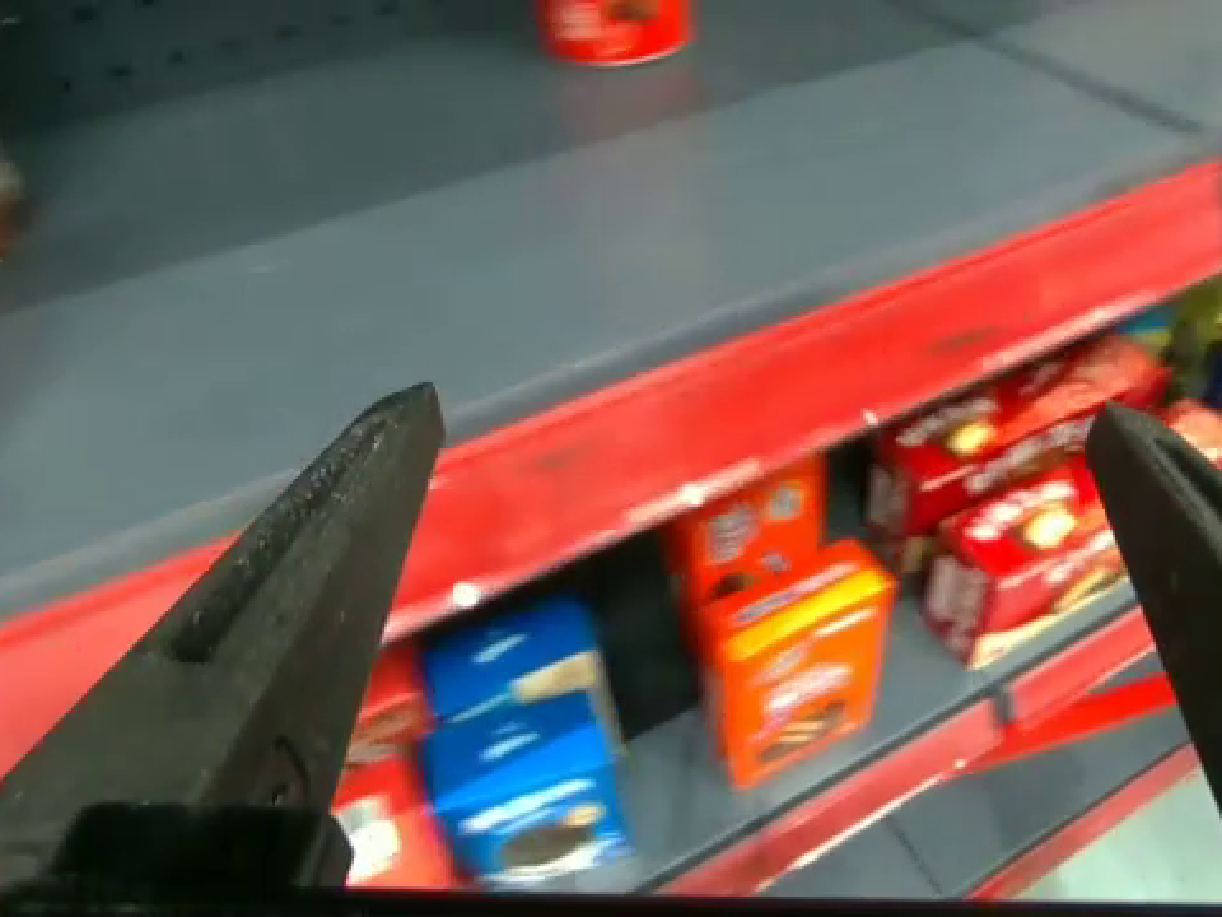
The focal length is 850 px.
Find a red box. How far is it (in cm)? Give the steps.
Location: (1006, 431)
Edges: (871, 523), (1129, 341)
Size in the image = sqrt((1129 - 871)**2 + (523 - 341)**2) = 316 px
True size ~ 24.7 cm
Depth = focal length * true size / size in the image = 850 * 24.7 / 316 = 66.4 cm
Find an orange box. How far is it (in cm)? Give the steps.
Location: (752, 533)
Edges: (672, 571), (823, 503)
Size in the image = sqrt((823 - 672)**2 + (571 - 503)**2) = 166 px
True size ~ 11.0 cm
Depth = focal length * true size / size in the image = 850 * 11.0 / 166 = 56.3 cm
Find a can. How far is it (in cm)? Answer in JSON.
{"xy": [599, 47], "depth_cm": 36.2}
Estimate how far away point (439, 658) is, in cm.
49.1
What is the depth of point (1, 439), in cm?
23.4
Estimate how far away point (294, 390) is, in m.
0.237
